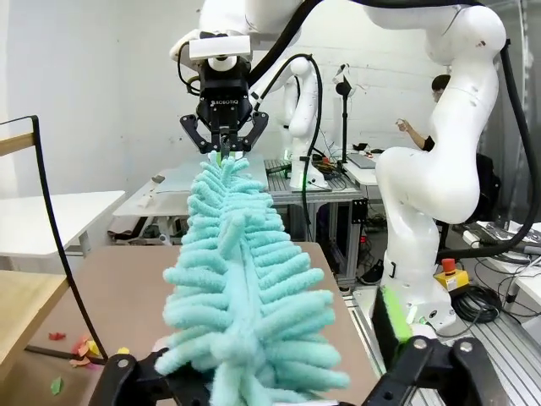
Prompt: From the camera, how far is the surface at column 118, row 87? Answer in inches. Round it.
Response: 103in

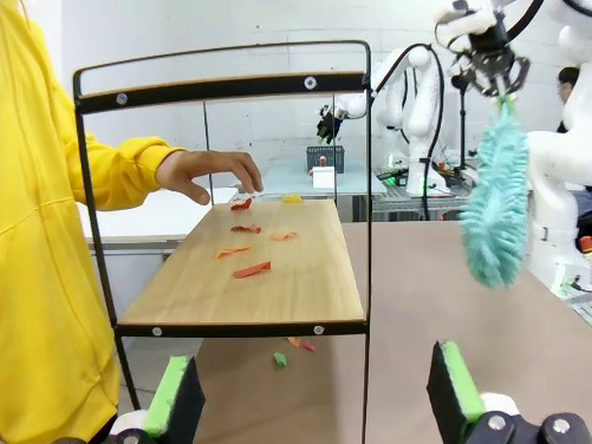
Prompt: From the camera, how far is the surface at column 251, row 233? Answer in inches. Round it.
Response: 21in

